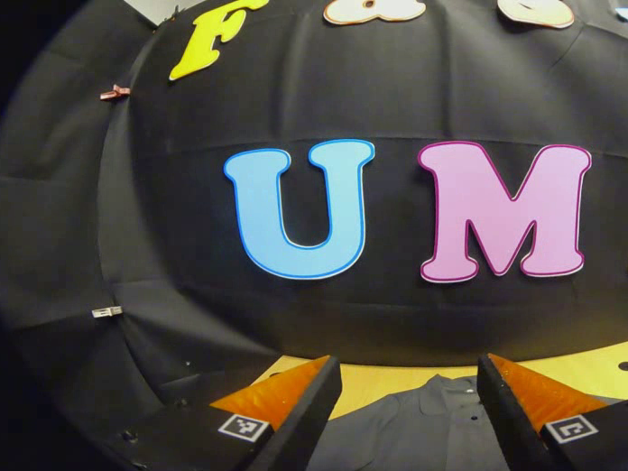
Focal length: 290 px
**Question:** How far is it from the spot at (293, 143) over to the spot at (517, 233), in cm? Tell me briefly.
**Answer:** Close to 48.7 cm.

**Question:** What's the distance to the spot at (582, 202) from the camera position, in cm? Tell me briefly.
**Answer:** Around 36.6 cm.

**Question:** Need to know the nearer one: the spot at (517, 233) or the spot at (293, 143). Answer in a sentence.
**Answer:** That's the spot at (517, 233).

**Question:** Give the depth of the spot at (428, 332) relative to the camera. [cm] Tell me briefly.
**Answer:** 57.9 cm or so.

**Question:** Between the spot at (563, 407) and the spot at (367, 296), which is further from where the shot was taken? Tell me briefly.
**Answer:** the spot at (367, 296)

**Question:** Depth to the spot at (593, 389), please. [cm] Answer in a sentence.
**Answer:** I'd estimate 32.4 cm.

